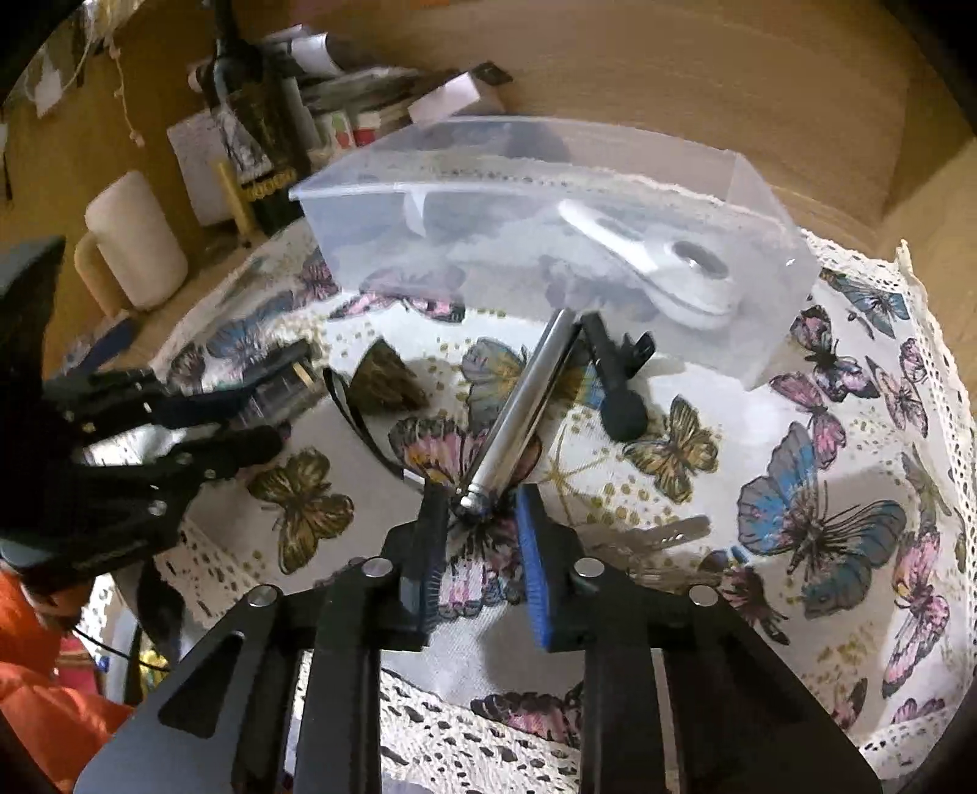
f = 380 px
**In the camera's frame, with x right, y forward, z up, what is the (x, y, z) position of the silver metal tube in cm?**
(1.6, 14.5, -0.2)

**Compute the position of the key relative to the camera in cm. Axis convention: x right, y forward, z up.**
(6.9, 12.1, -4.6)

